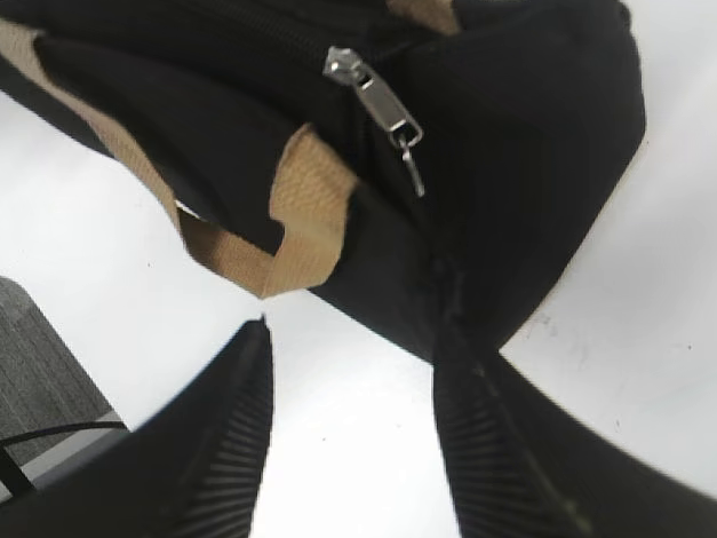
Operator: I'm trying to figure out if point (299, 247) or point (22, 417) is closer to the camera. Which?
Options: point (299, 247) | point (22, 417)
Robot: point (299, 247)
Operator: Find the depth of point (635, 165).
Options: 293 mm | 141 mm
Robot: 293 mm
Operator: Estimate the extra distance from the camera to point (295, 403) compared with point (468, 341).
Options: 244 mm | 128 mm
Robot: 244 mm
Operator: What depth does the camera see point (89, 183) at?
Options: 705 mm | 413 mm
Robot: 413 mm
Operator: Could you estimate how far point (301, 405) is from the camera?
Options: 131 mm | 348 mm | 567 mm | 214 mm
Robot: 348 mm
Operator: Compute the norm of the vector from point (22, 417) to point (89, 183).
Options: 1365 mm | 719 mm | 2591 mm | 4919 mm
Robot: 1365 mm
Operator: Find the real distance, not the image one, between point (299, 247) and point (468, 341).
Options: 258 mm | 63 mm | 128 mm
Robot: 128 mm
